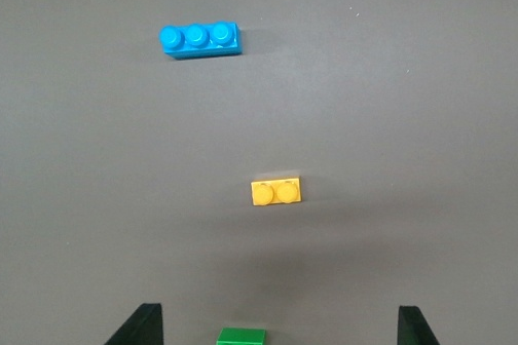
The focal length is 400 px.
- TCP centering move for the longer blue three-stud brick near <195, 40>: 12.8 cm left and 18.4 cm up
- the green brick near <238, 344> up/down from approach axis (gripper frame): 21.5 cm down
- left or right from the gripper to the yellow block near <268, 192>: left
- the green brick near <238, 344> left-right relation to gripper: left
- gripper approach distance the yellow block near <268, 192>: 34.7 cm
